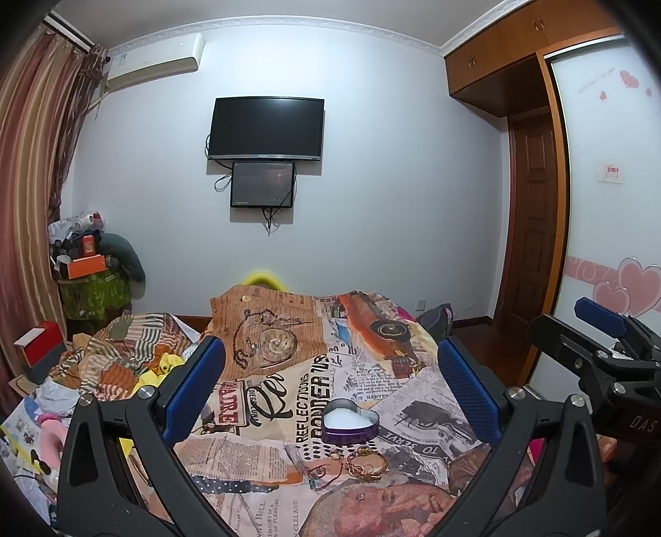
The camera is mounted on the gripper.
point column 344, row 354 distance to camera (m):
0.7
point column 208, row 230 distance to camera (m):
1.5
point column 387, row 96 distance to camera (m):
1.6
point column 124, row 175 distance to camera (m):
1.3
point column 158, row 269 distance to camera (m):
1.5
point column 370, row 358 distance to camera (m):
0.7
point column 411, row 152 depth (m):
1.7
